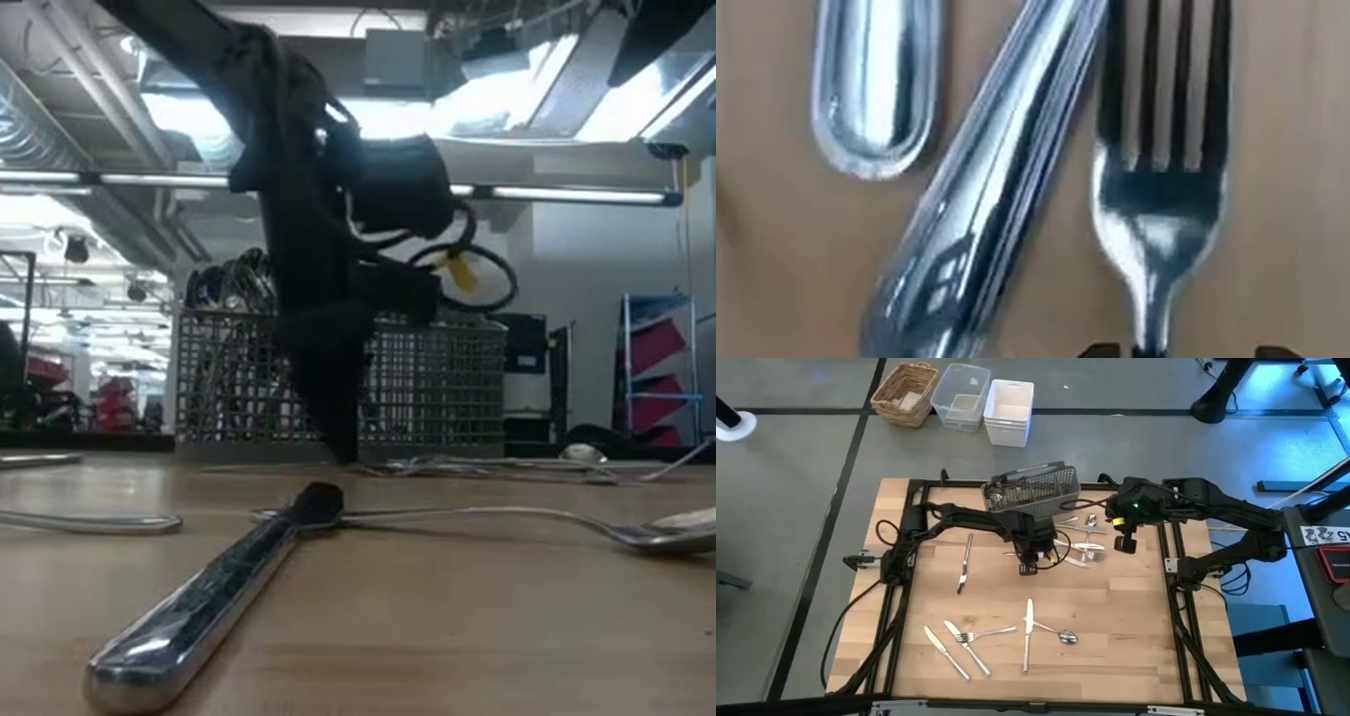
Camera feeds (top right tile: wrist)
From the lens, the spoon handle at (878, 53) is about 12 centimeters away.
From where the picture was taken, the knife handle at (984, 208) is about 11 centimeters away.
Measured point to point, the spoon handle at (878, 53) and the knife handle at (984, 208) are 3 centimeters apart.
The estimated depth of point (816, 146) from the camera is 12 centimeters.
